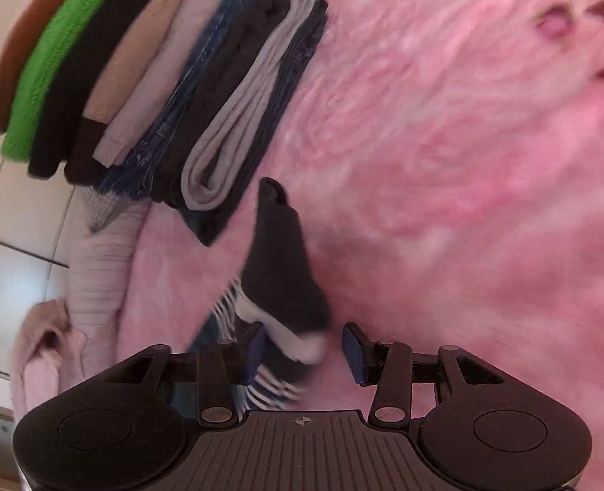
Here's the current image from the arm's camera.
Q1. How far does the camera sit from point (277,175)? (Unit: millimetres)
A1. Roughly 234 mm from the viewpoint.

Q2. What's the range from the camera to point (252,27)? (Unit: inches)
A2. Maybe 8.8 in.

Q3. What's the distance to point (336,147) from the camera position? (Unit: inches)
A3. Its depth is about 7.8 in.

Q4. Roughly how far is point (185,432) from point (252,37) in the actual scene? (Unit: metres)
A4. Somewhere around 0.306 m.

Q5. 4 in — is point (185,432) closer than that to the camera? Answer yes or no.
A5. Yes.

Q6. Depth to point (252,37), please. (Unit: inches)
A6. I'd estimate 9.1 in.

